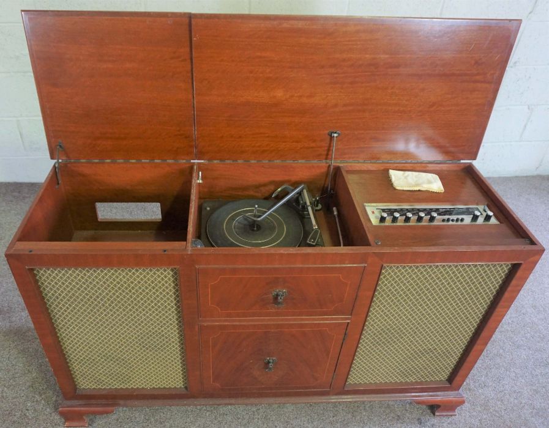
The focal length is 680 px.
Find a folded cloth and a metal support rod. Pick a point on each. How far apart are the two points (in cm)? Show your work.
Folded cloth: pixel (415, 181), depth ≈ 202.3 cm
Metal support rod: pixel (331, 169), depth ≈ 207.4 cm
Offset in the image plane ≈ 25.2 cm
Depth offset = 207.4 - 202.3 = 5.1 cm
Total distance = √(offset in the image plane² + depth offset²) = √(25.2² + 5.1²) = 25.7 cm
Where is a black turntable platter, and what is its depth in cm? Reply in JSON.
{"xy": [250, 230], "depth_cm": 194.5}
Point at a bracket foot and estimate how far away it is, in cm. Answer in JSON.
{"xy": [442, 405], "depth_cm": 209.3}
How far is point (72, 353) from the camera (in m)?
1.89
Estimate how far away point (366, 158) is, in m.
2.09
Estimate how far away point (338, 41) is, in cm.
190.2
